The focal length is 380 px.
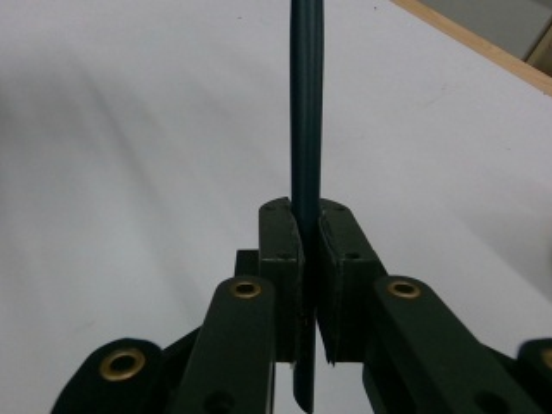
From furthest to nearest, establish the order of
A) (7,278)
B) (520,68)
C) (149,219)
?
(520,68) → (149,219) → (7,278)

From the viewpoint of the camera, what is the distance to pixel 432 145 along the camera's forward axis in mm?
283

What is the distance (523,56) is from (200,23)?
1.336 metres

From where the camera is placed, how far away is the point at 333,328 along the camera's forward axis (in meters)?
0.077

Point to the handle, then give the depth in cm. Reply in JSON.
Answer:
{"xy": [306, 104], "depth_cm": 7.6}

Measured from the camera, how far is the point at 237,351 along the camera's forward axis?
0.053m

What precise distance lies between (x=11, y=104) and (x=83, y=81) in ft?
0.164

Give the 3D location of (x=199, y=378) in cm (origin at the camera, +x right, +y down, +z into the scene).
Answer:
(-1.0, 2.2, 4.8)

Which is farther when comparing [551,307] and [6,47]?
[6,47]

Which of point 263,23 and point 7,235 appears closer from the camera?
point 7,235

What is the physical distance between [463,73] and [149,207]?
0.327 metres

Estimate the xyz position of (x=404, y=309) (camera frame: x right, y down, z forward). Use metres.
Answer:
(0.021, 0.017, 0.062)

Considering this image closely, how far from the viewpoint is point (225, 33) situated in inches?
13.78

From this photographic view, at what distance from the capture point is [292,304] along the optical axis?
0.243 feet

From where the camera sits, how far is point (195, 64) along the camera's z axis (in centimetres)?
30.8

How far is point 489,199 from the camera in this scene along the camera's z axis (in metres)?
0.254

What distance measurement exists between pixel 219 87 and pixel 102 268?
6.79 inches

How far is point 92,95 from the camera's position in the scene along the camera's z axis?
0.262 m
